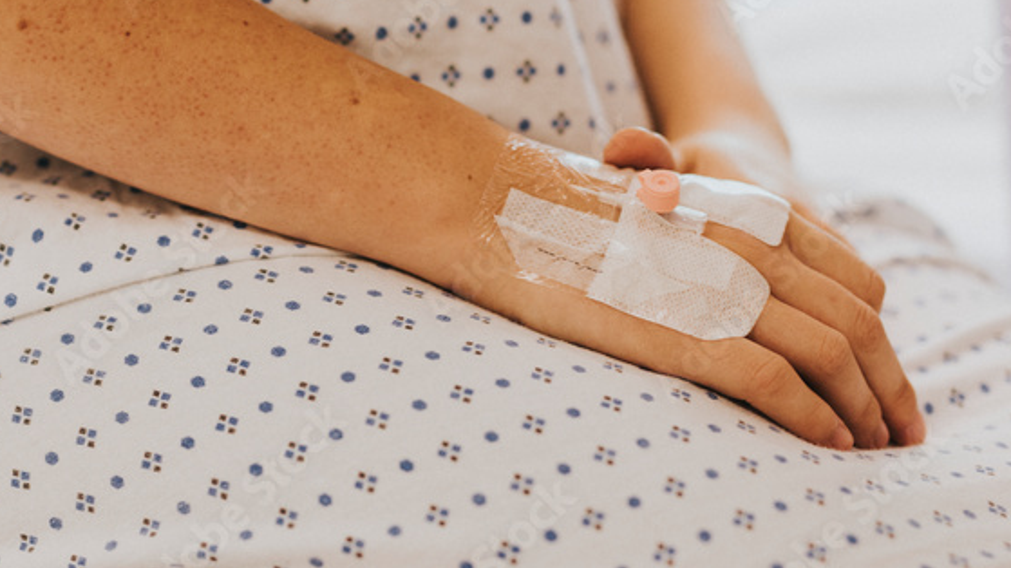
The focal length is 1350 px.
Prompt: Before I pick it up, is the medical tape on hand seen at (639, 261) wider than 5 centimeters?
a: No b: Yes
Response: a: No

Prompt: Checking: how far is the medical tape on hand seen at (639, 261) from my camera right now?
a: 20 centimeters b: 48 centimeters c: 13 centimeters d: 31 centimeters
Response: b: 48 centimeters

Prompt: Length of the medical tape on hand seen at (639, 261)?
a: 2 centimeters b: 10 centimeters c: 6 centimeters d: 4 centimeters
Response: b: 10 centimeters

